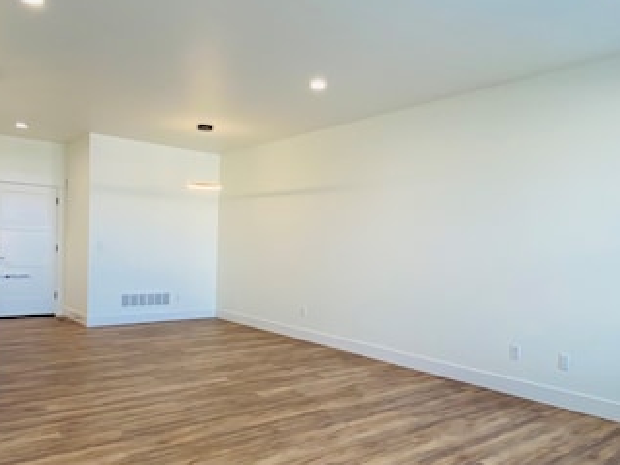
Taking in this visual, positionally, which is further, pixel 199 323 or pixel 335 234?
pixel 199 323

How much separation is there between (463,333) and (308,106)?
2.92 meters

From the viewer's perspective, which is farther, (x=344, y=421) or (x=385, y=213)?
(x=385, y=213)

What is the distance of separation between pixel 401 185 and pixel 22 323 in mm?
5790

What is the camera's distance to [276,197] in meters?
7.63

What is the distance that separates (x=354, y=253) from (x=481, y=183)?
6.00 ft

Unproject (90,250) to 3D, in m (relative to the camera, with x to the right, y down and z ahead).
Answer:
(-3.21, 0.27, 7.44)

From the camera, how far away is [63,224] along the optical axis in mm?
8265

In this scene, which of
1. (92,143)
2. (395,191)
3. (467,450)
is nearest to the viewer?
(467,450)

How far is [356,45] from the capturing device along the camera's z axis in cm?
413

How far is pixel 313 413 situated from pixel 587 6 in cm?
334

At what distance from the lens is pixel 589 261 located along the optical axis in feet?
14.2

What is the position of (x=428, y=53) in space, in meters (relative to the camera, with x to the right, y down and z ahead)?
(0.93, -1.41, 4.27)

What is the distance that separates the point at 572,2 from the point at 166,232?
6397 mm

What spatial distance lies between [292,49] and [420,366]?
3.40 m

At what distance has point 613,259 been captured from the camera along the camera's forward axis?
4.20 meters

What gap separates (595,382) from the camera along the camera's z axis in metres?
4.24

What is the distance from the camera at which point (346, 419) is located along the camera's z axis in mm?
3866

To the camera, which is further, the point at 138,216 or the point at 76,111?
the point at 138,216

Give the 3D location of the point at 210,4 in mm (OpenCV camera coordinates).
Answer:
(-654, -1472, 3465)

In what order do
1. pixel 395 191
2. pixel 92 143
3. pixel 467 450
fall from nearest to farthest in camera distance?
pixel 467 450 → pixel 395 191 → pixel 92 143

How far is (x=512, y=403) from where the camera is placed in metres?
4.45

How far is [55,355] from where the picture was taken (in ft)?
18.3
